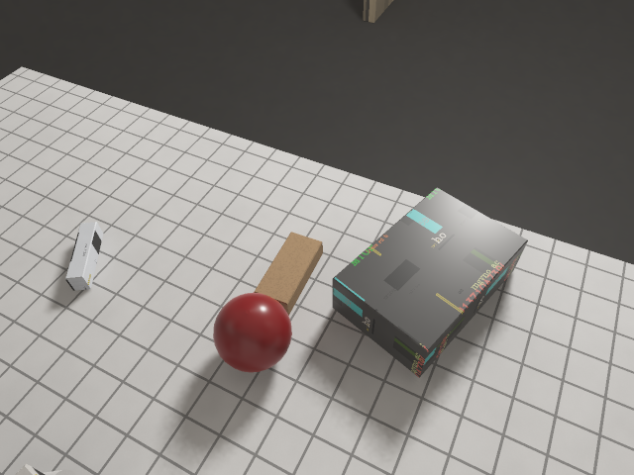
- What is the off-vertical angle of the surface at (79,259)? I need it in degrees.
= 90
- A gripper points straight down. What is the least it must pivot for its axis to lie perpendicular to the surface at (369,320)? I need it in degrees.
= 90
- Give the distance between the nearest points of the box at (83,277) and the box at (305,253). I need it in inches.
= 5.6
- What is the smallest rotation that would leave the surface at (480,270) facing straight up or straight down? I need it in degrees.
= 0
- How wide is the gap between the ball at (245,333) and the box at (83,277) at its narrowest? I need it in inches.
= 5.1
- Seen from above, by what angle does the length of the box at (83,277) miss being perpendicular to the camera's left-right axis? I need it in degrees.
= 4
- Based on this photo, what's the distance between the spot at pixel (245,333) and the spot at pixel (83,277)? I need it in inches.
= 6.6
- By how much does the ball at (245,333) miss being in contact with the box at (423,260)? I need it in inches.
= 1.6
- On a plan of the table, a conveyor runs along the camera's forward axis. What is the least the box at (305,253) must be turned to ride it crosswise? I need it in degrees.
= 66
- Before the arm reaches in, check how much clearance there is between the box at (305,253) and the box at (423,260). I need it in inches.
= 1.2
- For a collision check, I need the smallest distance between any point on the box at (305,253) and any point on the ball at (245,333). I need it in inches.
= 0.4
